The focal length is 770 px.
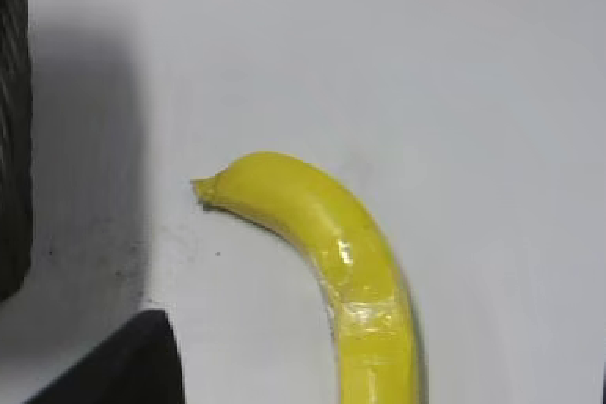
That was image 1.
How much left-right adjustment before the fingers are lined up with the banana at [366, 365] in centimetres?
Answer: Left by 1.0 cm
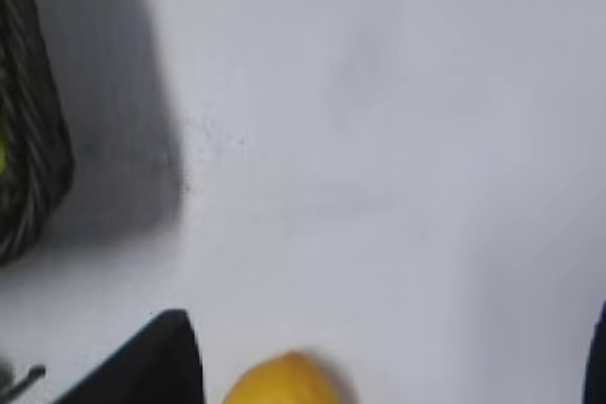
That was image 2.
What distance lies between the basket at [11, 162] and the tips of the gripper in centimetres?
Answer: Approx. 21.5 cm
